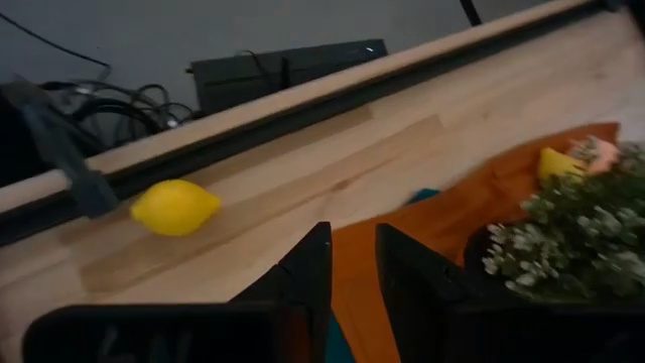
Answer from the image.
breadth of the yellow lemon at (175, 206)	4.4 centimetres
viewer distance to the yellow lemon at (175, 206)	24.0 centimetres
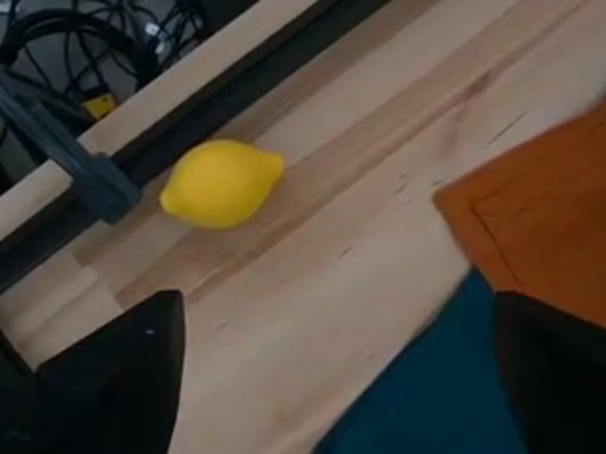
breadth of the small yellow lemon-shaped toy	4.5 centimetres
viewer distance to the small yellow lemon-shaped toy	29.9 centimetres
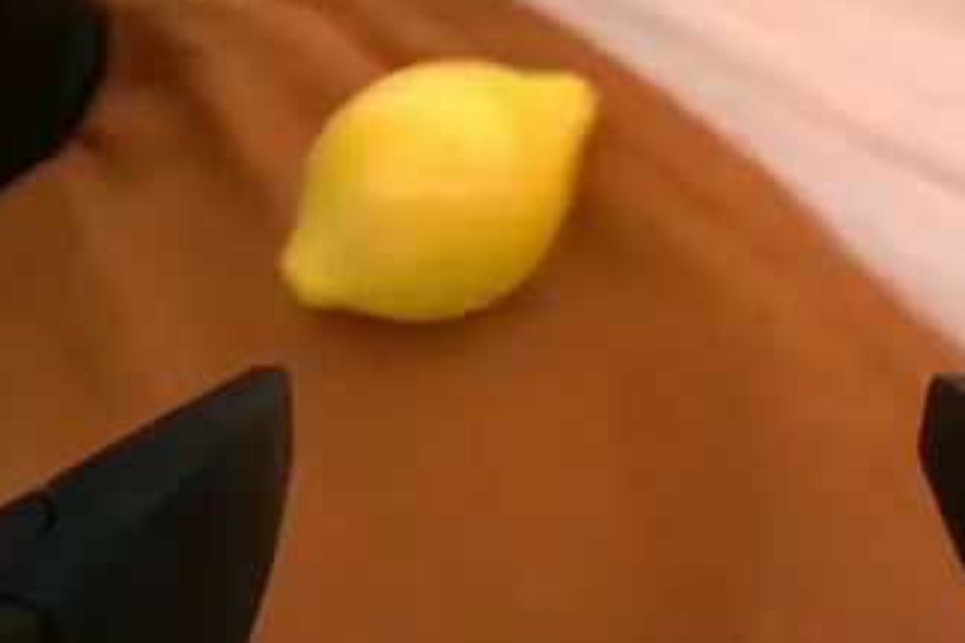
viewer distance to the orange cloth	15.3 centimetres
